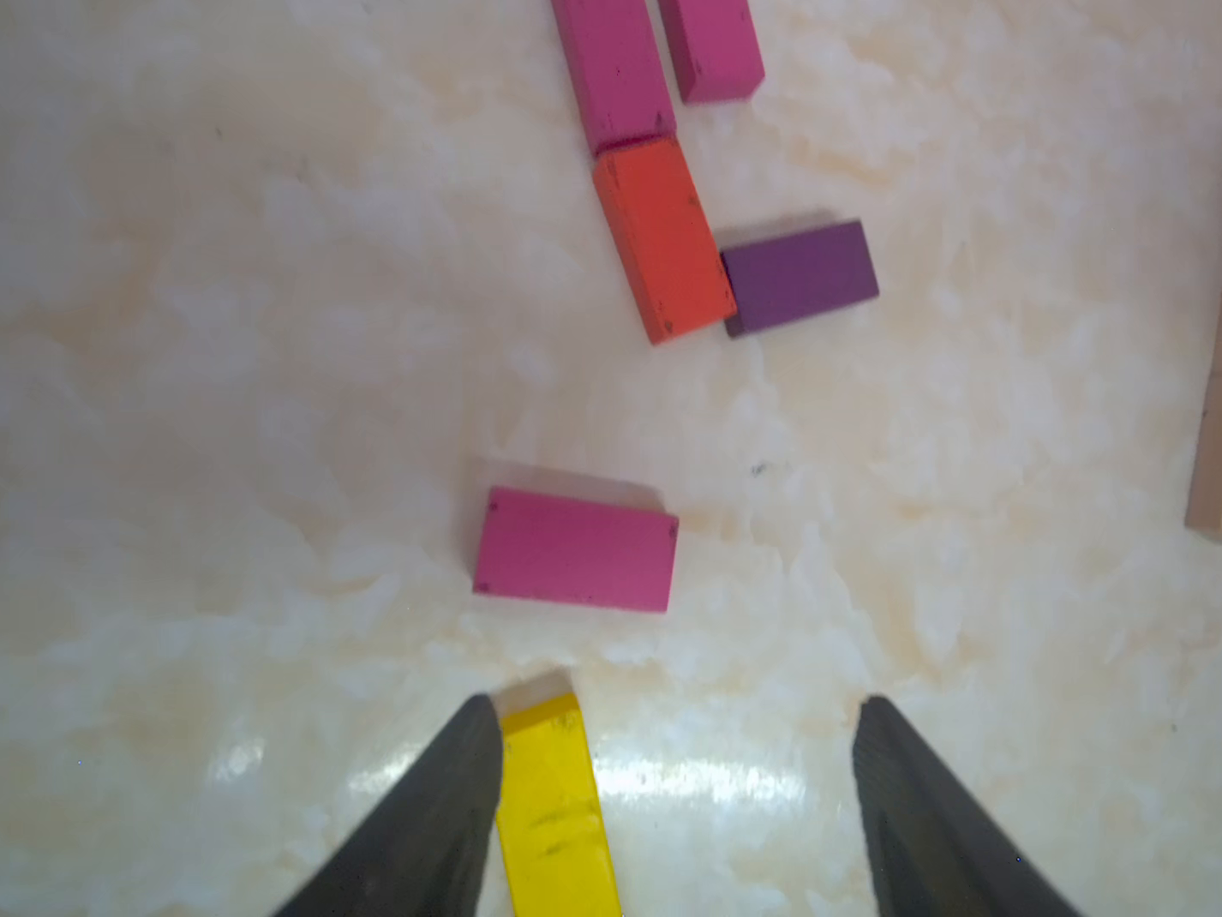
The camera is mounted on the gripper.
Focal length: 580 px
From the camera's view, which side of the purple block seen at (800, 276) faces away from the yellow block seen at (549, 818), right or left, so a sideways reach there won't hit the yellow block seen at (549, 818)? Right
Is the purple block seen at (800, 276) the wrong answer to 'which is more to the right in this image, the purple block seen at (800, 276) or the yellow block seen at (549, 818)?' No
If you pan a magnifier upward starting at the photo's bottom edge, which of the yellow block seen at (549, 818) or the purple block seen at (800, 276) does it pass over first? The yellow block
